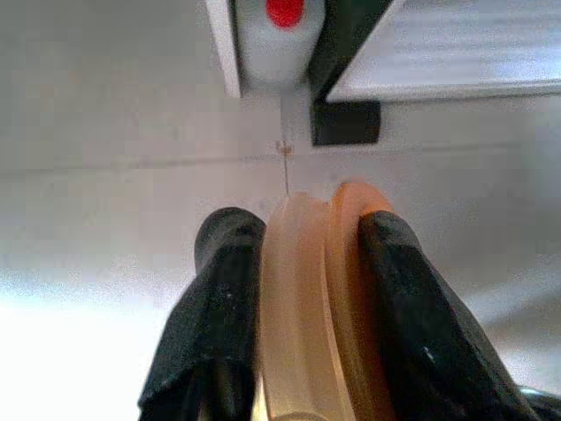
What's the distance from my viewpoint to point (197, 159) (mm)? Answer: 619
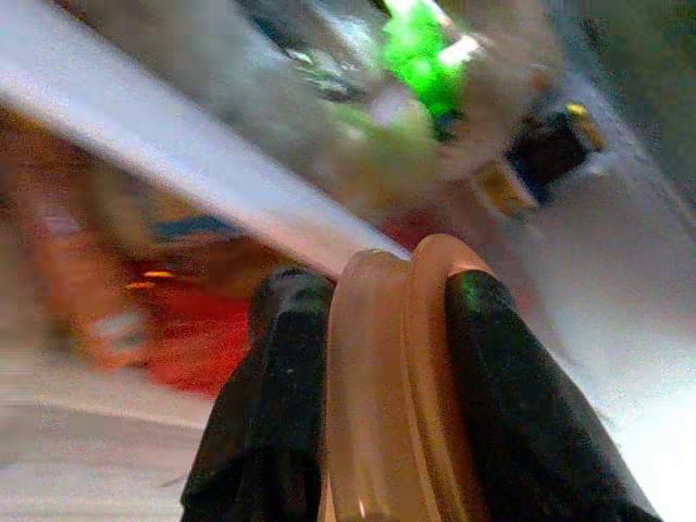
What's the distance from my viewpoint to point (514, 418) (mm)? Answer: 57
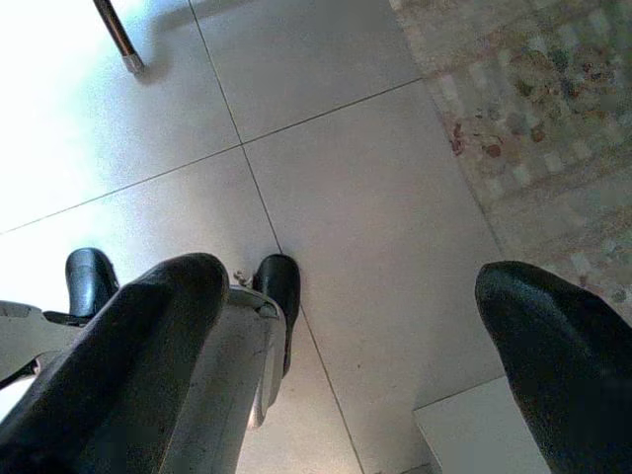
What's the distance from my viewpoint to point (312, 437) (mm)? Answer: 627
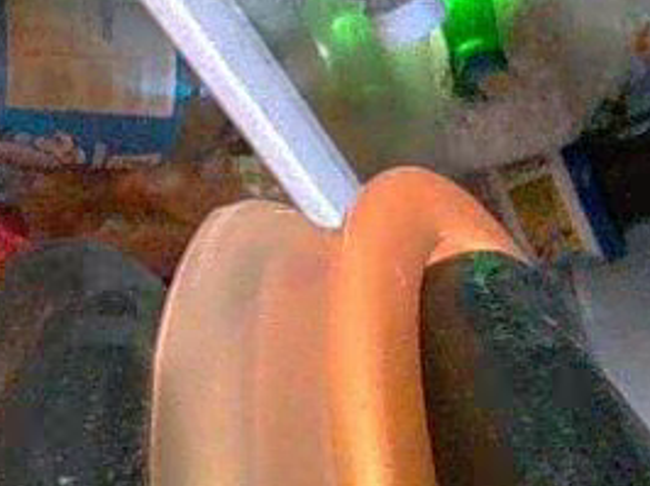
What's the distance from my viewpoint to point (426, 304) (mm)? Answer: 88
